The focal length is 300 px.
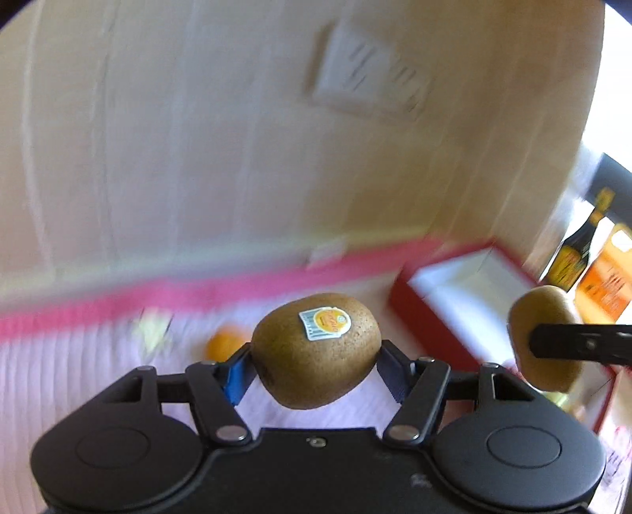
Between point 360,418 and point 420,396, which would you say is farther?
point 360,418

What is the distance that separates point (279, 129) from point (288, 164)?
43 millimetres

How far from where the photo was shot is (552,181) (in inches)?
12.16

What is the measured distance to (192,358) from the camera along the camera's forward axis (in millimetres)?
227

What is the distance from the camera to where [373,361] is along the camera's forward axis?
0.414ft

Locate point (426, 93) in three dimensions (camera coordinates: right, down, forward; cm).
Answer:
(14.8, -24.7, 32.0)

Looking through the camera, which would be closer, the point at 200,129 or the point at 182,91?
the point at 182,91

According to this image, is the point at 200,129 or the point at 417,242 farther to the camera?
the point at 417,242

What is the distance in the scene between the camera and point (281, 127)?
27.2 centimetres

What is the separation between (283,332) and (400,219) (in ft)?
1.311

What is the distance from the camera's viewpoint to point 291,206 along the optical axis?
1.133ft

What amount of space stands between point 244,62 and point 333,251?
0.877 ft

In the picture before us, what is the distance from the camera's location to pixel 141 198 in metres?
0.240

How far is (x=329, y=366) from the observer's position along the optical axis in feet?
0.370

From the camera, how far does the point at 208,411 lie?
67 millimetres

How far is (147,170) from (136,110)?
0.199 feet

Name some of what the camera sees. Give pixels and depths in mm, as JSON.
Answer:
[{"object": "pink cloth", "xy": [79, 368], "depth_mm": 175}, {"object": "stickered kiwi", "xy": [316, 350], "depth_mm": 113}]

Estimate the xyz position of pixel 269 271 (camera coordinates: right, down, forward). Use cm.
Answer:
(-5.7, -0.6, 35.3)
